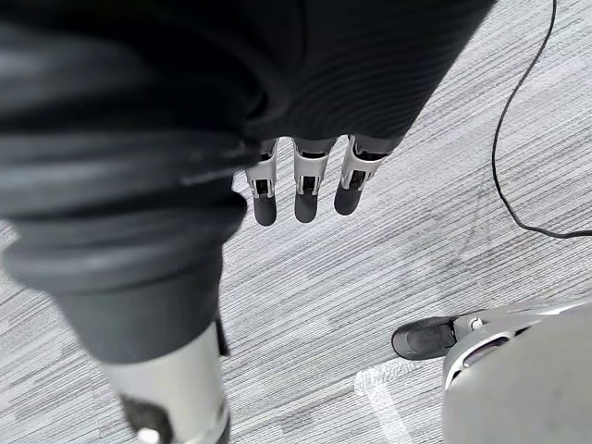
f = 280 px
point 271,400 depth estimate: 58 centimetres.
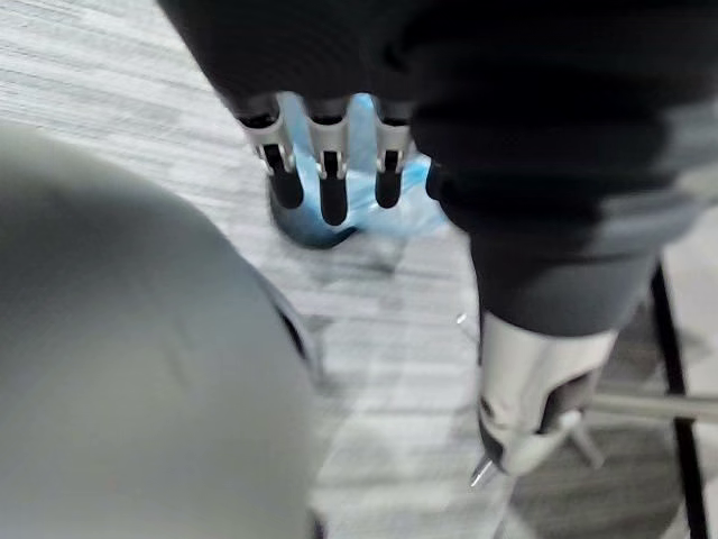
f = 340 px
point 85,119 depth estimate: 55 centimetres.
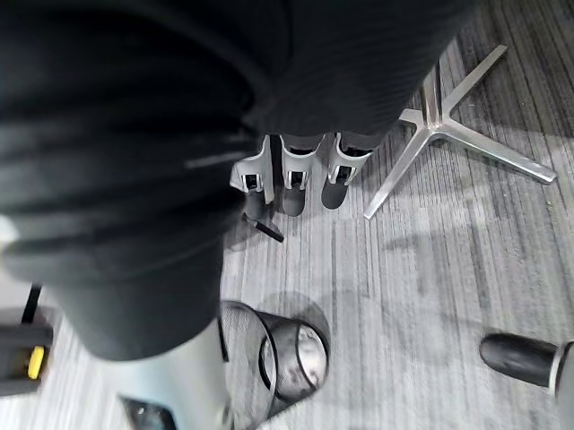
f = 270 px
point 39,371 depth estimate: 125 centimetres.
